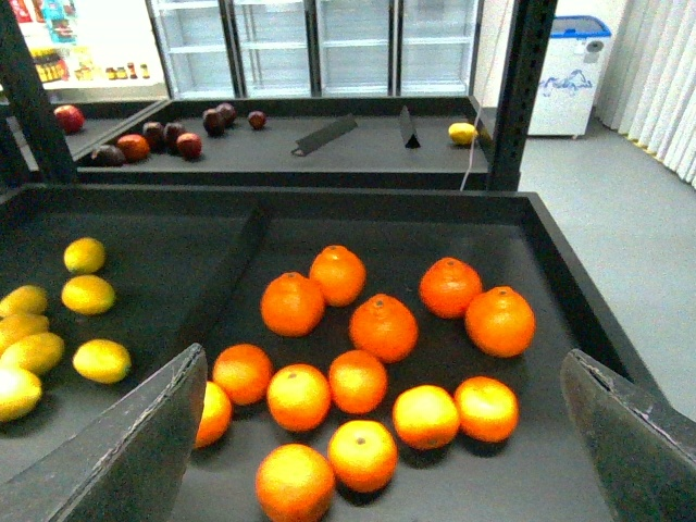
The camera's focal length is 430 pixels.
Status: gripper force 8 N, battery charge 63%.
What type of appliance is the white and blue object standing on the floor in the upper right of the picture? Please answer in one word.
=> Freezer
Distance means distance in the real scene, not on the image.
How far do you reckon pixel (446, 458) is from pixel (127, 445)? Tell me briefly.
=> From pixel (446, 458) to pixel (127, 445) it is 0.495 meters.
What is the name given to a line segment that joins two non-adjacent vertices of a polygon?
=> A line segment joining two non-adjacent vertices of a polygon is called a diagonal.
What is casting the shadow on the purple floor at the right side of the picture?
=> The floor is grey, not purple.
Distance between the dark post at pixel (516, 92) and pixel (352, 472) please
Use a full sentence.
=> Going straight from the dark post at pixel (516, 92) to pixel (352, 472) covers 0.788 meters.
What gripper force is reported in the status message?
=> 8 N
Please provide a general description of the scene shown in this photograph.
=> The photograph shows dark display bins holding scattered fruit, with round orange fruit in the nearest bin and yellow fruit in the bin to its left. Further back are another display with dark red and yellow fruit, and some pale shelving. Two dark gripper fingers extend into the view from the lower left and lower right.
